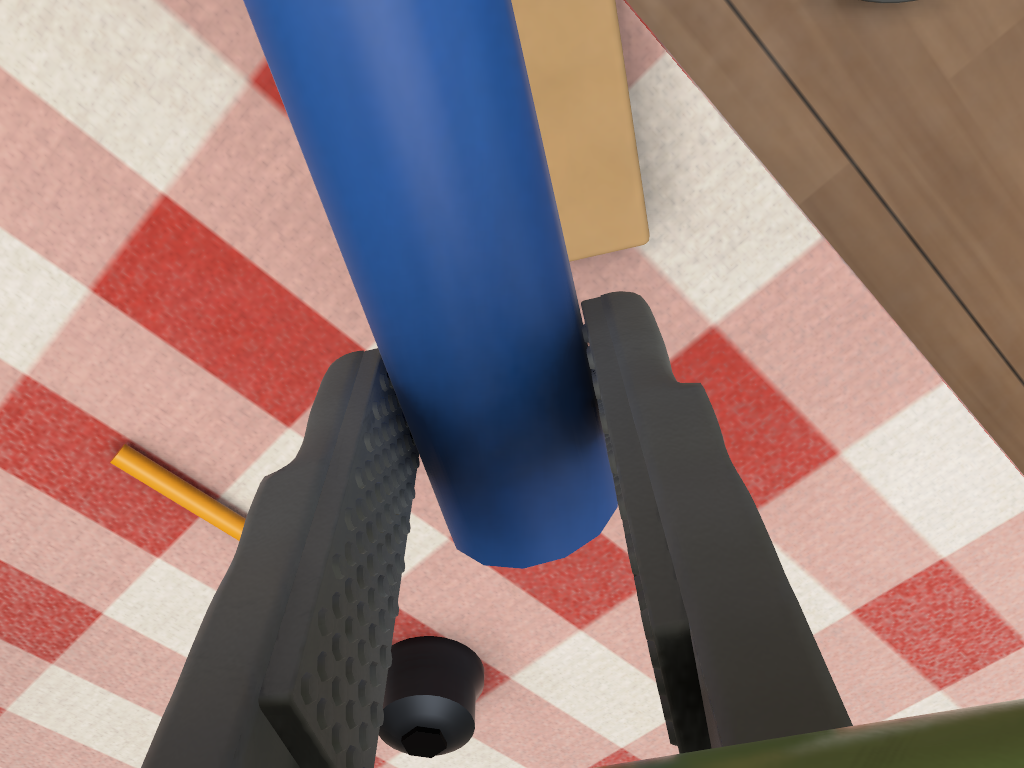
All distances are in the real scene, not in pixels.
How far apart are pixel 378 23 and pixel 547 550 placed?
85 mm

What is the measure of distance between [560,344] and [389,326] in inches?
1.02

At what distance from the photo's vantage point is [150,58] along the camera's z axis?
35.0 centimetres

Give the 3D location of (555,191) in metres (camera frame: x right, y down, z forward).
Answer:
(0.021, -0.092, 0.362)

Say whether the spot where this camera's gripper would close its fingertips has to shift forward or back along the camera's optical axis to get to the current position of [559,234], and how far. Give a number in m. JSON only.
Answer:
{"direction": "back", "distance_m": 0.030}

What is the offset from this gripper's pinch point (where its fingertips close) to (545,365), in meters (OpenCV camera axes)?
(0.008, 0.005, -0.031)

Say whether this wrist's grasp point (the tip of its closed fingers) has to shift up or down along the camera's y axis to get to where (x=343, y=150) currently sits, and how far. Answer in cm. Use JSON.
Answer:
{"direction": "up", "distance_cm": 2.2}

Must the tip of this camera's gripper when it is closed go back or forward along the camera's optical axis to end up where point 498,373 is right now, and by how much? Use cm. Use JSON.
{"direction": "back", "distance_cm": 3.4}

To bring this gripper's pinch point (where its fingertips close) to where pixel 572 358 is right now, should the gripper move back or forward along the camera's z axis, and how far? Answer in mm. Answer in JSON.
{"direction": "back", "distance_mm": 26}

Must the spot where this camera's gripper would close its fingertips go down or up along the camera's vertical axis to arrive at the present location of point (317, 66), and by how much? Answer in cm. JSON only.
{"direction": "up", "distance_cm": 3.0}

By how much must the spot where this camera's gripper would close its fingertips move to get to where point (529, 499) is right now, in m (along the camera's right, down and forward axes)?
(0.006, 0.027, -0.021)

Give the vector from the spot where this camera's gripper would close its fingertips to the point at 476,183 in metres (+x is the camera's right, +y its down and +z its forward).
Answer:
(-0.002, -0.018, -0.047)

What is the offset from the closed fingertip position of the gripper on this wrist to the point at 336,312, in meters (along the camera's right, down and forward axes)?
(-0.094, -0.031, 0.273)

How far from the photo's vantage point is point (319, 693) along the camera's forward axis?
0.078 m

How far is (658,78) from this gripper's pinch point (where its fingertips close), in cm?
26.3

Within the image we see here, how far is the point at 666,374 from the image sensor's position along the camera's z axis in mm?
103

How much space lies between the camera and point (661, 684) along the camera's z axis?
0.075 meters

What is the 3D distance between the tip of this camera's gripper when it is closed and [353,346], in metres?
0.298

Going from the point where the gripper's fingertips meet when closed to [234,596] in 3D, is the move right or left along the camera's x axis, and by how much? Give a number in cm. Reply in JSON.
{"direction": "left", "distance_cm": 2.8}

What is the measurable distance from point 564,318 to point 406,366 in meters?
0.025
